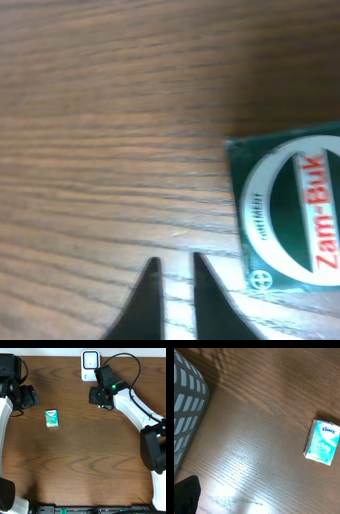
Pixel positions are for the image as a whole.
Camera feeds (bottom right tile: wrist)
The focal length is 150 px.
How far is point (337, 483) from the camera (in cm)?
31.2
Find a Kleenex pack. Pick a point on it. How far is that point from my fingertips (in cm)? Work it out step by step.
Where the fingertips would meet: at (268, 484), depth ~ 9.5 cm
Kleenex pack: at (324, 442), depth ~ 27.4 cm
Forward = object depth - fingertip depth = 27.4 - 9.5 = 17.9 cm
Right of the fingertips ~ 9.9 cm
Down from the fingertips ~ -1.4 cm
Distance = sqrt(forward**2 + right**2 + down**2) = sqrt(17.9**2 + 9.9**2 + (-1.4)**2) = 20.5 cm
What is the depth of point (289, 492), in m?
0.32
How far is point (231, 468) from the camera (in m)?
0.32
